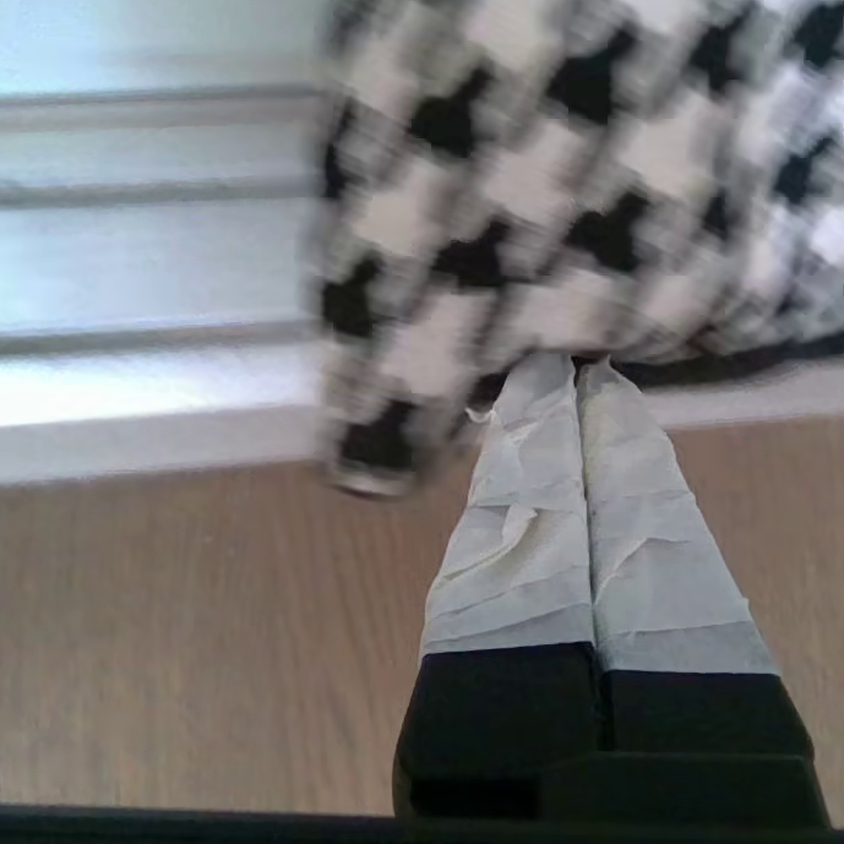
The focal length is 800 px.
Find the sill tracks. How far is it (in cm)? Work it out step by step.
Pixel: (26, 256)
Edge pixels: (26, 106), (42, 478)
Size in pixels = sqrt((42 - 26)**2 + (478 - 106)**2) = 372 px
Real size ~ 10.8 cm
Distance from the camera = focal length * real size / size in pixels = 800 * 10.8 / 372 = 23.2 cm
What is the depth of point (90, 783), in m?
0.27
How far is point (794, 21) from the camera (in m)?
0.12
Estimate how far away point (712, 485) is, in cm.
29.9
